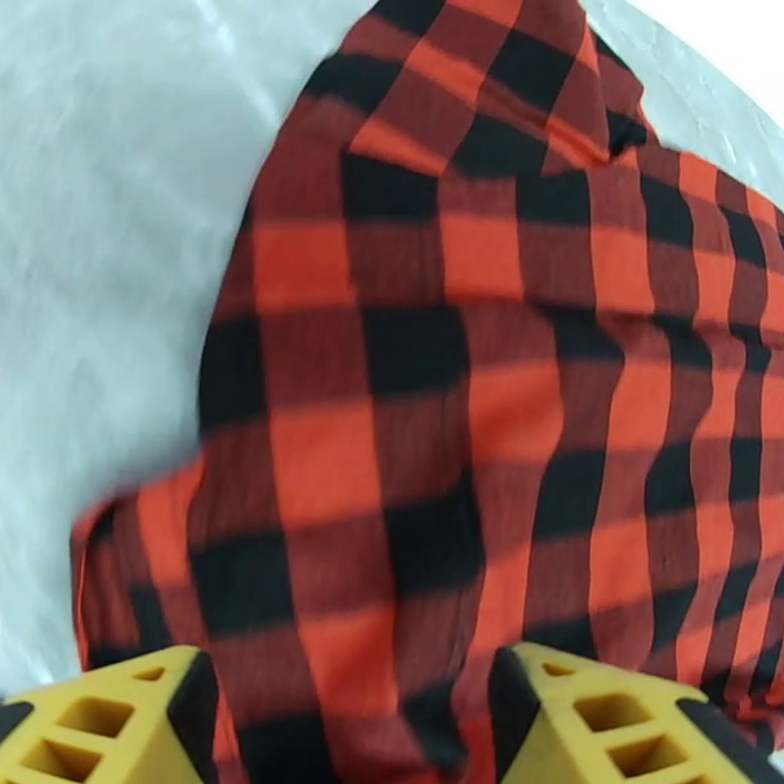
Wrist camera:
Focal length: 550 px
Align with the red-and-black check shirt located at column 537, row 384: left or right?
right
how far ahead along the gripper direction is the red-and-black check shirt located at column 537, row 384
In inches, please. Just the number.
5.4
